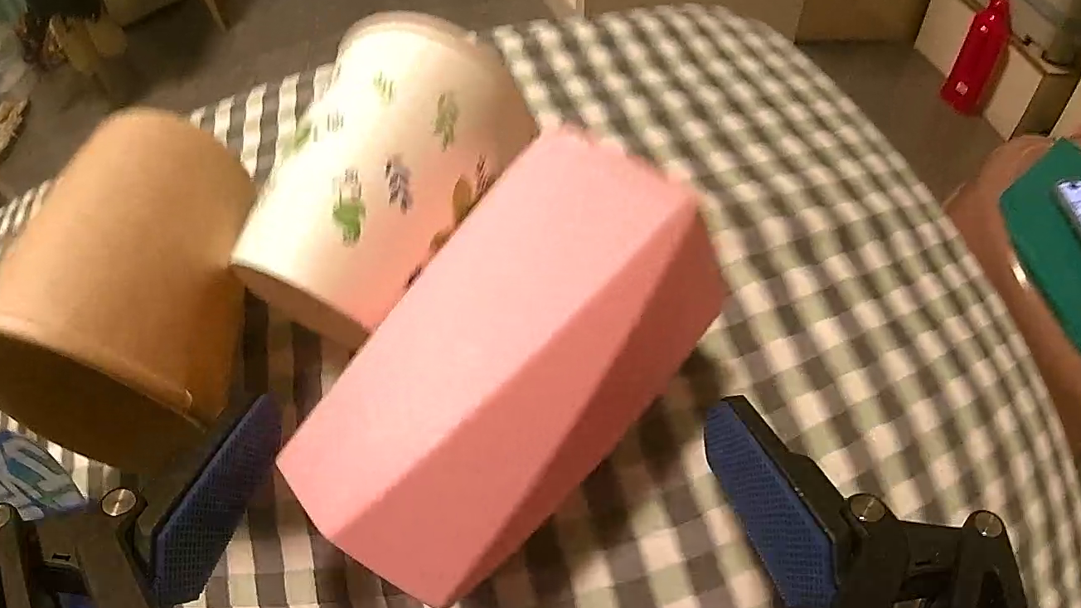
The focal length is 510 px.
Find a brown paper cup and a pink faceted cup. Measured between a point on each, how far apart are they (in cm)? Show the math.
Brown paper cup: at (106, 272), depth: about 9.0 cm
Pink faceted cup: at (512, 355), depth: about 8.8 cm
Gap in the image plane: about 9.1 cm
Depth gap = 9.0 - 8.8 = 0.2 cm
Distance = sqrt(gap in the image plane^2 + depth gap^2) = sqrt(9.1^2 + 0.2^2) = 9.1 cm
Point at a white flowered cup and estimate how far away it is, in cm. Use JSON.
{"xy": [396, 164], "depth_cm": 12.3}
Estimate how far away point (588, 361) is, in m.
0.089
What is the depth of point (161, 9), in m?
1.652
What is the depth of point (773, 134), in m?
0.191
